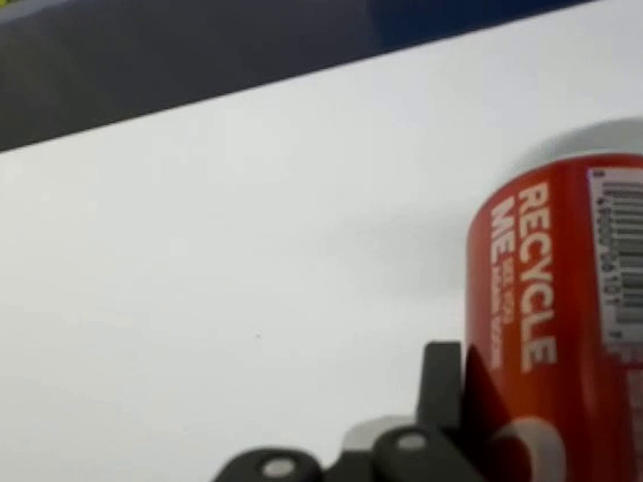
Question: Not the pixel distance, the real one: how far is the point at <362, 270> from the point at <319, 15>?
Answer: about 6.6 centimeters

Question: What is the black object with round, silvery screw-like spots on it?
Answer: It is part of the gripper that the camera is mounted on.

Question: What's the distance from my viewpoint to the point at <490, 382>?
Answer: about 14.6 centimeters

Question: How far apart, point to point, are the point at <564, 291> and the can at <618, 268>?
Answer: about 1.0 centimeters

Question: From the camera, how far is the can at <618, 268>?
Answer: about 14.2 centimeters

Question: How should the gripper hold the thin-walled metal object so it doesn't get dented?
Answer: Gently, around its sides

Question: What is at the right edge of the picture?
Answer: A red drink can

